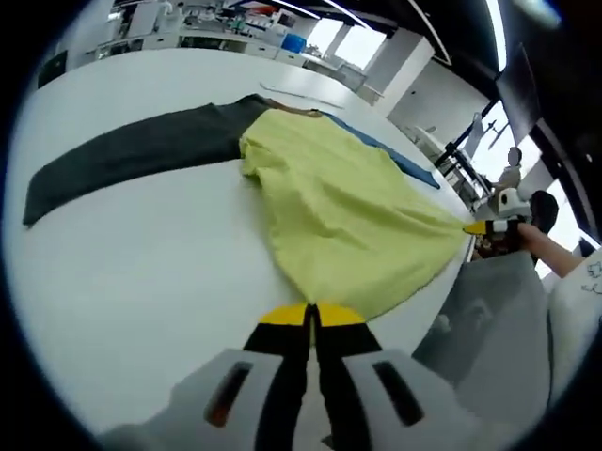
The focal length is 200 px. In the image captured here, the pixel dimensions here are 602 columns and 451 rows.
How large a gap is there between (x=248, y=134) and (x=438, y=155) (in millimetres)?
2359

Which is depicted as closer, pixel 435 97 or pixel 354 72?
pixel 354 72

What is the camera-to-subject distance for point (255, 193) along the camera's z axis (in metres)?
0.20

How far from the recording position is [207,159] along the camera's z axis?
0.634 ft

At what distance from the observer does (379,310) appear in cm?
16.6

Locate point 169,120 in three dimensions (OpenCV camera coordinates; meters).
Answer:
(-0.195, -0.140, 0.198)

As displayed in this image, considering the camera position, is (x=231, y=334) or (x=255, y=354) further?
(x=231, y=334)

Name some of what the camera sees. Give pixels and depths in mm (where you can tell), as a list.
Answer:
- thin flat white strip [301, 94]: 485 mm
- brown collar [278, 105]: 340 mm
- white table [122, 282]
- dark grey sleeve [132, 155]
- blue sleeve [400, 160]: 466 mm

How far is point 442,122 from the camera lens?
347.2 cm

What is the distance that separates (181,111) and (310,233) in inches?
10.66

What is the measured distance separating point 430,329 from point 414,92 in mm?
5423

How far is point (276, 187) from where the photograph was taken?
18.2 centimetres

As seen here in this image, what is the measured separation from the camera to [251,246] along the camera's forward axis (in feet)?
0.53

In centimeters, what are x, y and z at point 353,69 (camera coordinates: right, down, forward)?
(61.5, -215.8, 214.9)

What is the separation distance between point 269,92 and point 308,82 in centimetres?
35.4

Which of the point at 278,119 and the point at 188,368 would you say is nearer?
the point at 188,368

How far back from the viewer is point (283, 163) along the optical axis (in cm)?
21.4

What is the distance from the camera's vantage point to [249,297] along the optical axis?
0.439 feet
